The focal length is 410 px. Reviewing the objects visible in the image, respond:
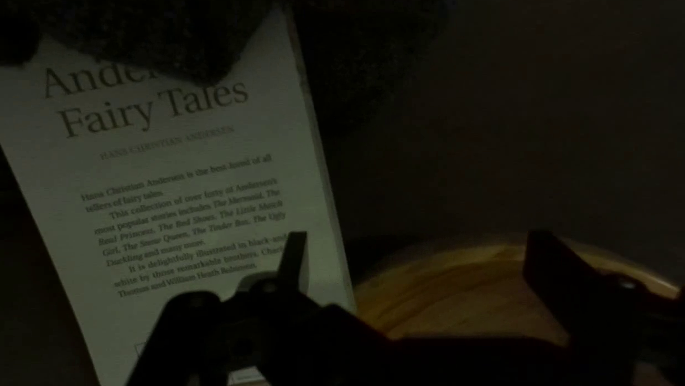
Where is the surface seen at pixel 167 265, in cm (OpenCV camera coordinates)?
(-8.4, 3.5, 19.6)

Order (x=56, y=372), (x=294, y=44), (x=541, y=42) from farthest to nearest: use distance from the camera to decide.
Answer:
(x=541, y=42), (x=56, y=372), (x=294, y=44)

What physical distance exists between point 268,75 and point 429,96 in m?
0.112

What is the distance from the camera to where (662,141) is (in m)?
0.269

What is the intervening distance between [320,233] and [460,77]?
0.132 meters

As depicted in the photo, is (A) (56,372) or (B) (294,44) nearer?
(B) (294,44)

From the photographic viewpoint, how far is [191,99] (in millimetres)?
173

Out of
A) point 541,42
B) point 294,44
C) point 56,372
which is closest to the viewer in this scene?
point 294,44

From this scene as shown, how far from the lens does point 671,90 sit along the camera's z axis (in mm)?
260

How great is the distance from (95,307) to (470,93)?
0.237m

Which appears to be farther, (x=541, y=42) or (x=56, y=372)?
(x=541, y=42)

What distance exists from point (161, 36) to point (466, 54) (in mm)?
173

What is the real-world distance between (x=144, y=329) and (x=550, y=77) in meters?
0.273

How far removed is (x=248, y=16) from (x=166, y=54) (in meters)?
0.033

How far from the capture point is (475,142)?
259 millimetres

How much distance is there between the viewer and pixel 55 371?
0.207 metres

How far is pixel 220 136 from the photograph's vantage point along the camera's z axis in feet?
0.588

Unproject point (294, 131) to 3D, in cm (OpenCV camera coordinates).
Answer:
(-2.1, -2.7, 18.1)

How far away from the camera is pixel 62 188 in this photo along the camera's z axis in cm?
18.1

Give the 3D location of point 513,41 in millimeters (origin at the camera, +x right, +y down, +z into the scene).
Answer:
(103, -91, 245)

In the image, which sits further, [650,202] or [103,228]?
[650,202]

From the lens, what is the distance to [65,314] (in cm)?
21.2

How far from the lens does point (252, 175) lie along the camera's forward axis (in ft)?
0.608
